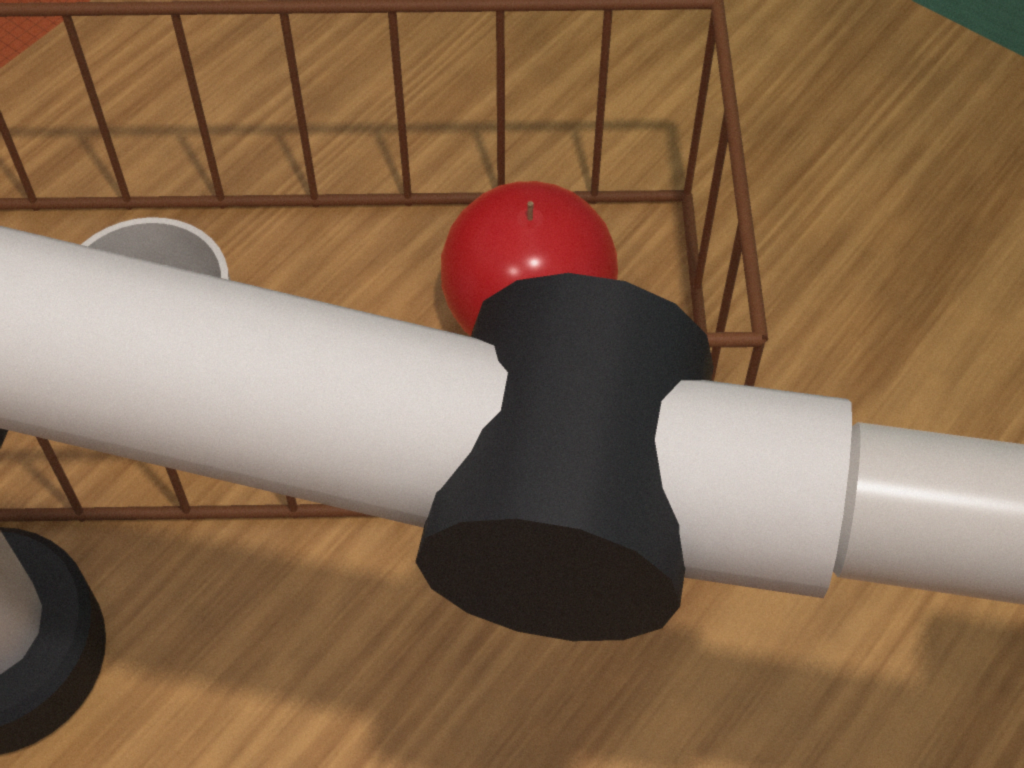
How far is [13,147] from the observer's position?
2.361 feet

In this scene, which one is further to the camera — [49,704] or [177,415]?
[49,704]

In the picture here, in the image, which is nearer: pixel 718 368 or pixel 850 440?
pixel 850 440

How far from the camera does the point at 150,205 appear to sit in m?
0.755

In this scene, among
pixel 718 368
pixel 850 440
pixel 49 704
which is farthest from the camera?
pixel 718 368

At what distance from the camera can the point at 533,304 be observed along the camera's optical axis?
394 mm

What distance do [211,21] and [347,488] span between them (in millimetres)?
515

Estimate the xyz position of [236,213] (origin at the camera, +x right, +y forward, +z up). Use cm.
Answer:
(-13.8, 75.8, 8.6)

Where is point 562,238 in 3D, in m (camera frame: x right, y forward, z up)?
(0.022, 0.658, 0.063)

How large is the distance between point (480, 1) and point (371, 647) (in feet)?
0.914

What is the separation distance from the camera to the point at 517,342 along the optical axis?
1.274ft

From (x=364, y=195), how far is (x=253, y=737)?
0.918 ft

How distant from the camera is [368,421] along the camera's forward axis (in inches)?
14.79

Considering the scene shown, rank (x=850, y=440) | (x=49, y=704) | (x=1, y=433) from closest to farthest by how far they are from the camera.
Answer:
1. (x=850, y=440)
2. (x=1, y=433)
3. (x=49, y=704)

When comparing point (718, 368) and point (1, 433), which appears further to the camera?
point (718, 368)

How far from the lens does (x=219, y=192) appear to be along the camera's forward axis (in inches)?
29.50

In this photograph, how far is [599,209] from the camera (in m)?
0.760

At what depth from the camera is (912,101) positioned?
2.627 ft

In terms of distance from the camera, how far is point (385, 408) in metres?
0.376

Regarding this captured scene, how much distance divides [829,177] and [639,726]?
1.021 ft

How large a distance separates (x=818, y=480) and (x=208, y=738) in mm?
336

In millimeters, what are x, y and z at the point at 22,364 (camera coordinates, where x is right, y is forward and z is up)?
(-122, 376, 5)

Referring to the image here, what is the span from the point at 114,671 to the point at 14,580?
3.00 inches
